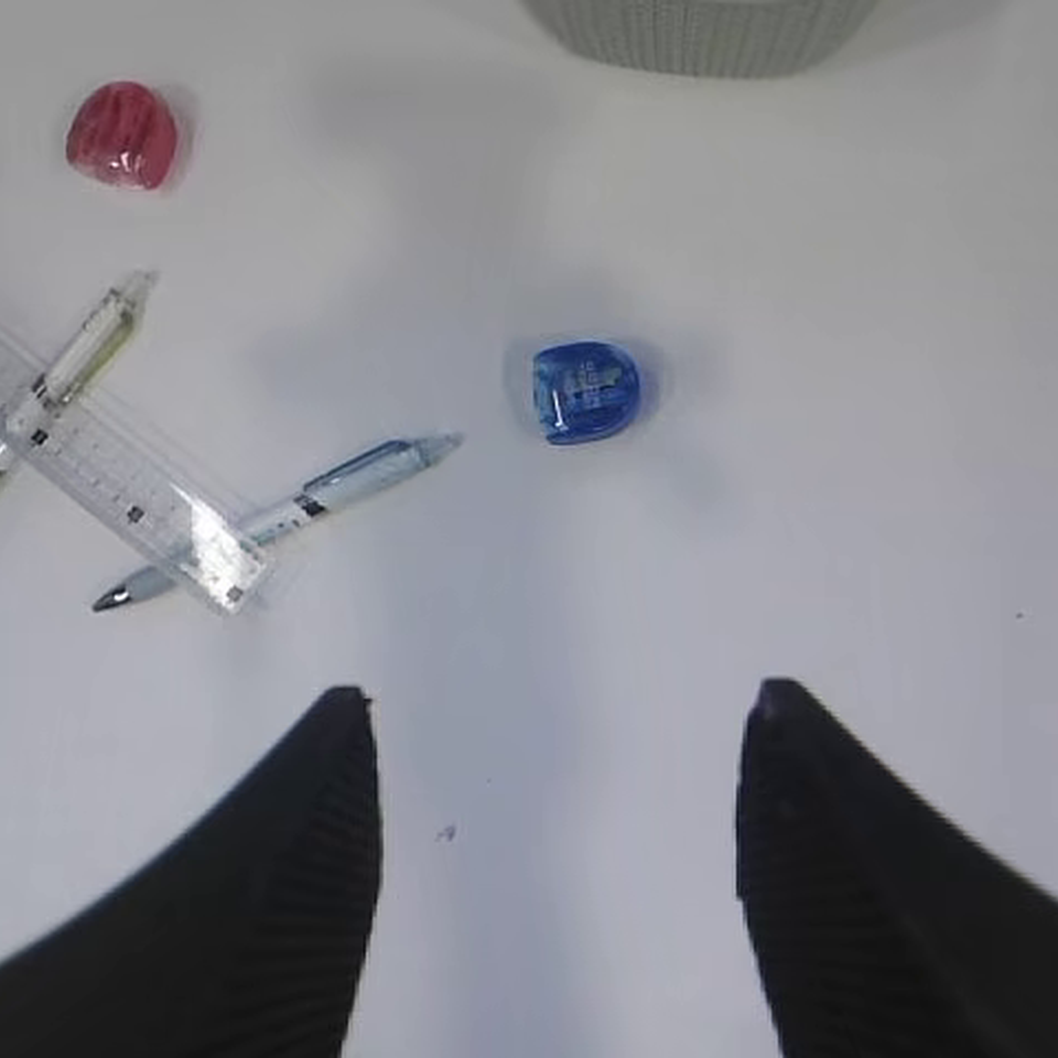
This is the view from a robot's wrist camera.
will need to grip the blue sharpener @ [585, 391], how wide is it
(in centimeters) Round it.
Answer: About 4 centimeters.
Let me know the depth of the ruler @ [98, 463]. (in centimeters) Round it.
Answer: About 43 centimeters.
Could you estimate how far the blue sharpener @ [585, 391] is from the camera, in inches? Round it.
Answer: Somewhere near 16 inches.
